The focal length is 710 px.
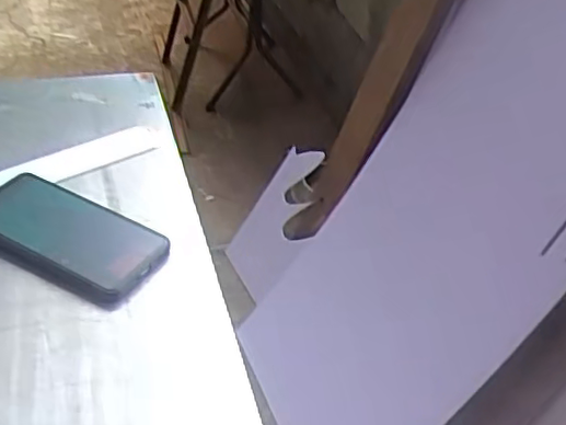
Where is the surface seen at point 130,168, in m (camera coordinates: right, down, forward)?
(-0.144, -0.042, 0.670)

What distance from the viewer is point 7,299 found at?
0.53 metres

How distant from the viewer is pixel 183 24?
2.58 metres

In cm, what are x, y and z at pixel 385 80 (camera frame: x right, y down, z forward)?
(23.7, -30.4, 162.8)

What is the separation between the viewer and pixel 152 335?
0.52m

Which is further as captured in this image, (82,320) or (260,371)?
(260,371)

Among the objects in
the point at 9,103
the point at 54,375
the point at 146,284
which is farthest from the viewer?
the point at 9,103

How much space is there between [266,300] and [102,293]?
992 millimetres

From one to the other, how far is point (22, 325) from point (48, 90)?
0.33 meters

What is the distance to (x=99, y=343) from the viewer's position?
50.6cm

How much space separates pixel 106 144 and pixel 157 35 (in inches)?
82.60

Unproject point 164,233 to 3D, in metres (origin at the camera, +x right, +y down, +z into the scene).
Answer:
(-0.099, 0.018, 0.594)

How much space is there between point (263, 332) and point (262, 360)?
6.6 cm

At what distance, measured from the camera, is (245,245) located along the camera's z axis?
1.60 m

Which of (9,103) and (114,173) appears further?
(9,103)

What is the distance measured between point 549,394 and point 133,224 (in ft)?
2.52

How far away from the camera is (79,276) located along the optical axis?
1.804ft

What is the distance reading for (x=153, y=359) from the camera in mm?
499

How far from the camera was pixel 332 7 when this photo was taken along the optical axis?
204.2 centimetres

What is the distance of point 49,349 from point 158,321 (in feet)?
0.25

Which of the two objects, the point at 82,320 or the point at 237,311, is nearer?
the point at 82,320

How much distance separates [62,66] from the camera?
2782mm

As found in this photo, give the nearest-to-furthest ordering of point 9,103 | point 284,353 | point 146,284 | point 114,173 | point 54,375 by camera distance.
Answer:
point 54,375 → point 146,284 → point 114,173 → point 9,103 → point 284,353
